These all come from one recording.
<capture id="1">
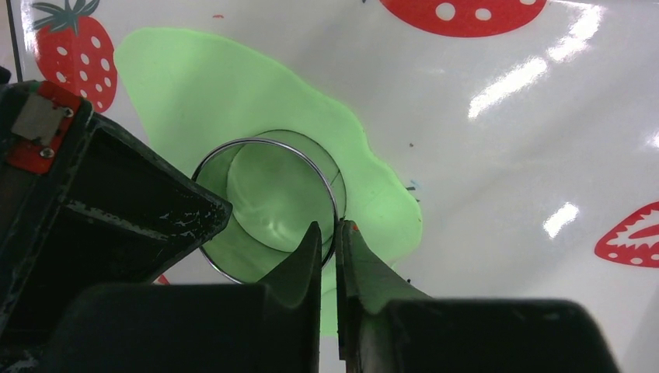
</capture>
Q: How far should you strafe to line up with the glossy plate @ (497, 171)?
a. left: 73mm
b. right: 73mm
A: b
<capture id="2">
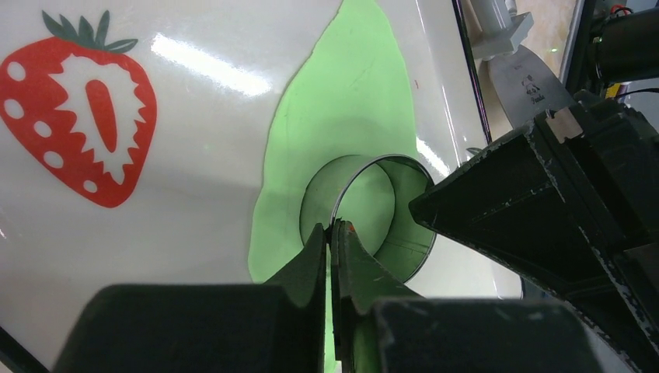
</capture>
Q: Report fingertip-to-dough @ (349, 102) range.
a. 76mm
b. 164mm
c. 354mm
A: a
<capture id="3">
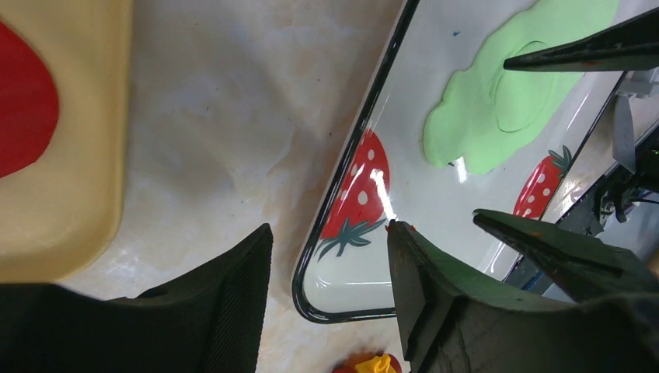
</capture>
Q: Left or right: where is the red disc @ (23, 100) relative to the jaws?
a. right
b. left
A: b
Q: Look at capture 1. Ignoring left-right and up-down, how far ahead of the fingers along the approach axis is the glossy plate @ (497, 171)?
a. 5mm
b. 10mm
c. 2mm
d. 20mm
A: d
